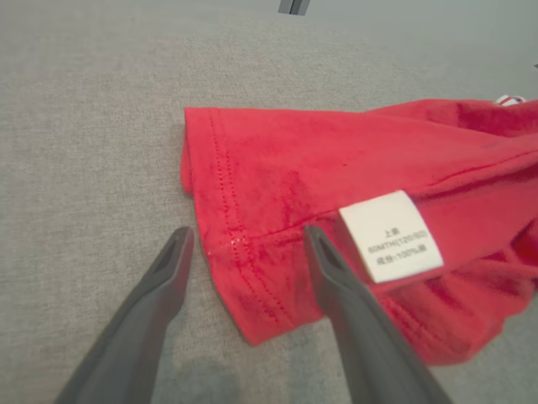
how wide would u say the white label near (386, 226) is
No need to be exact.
3 cm
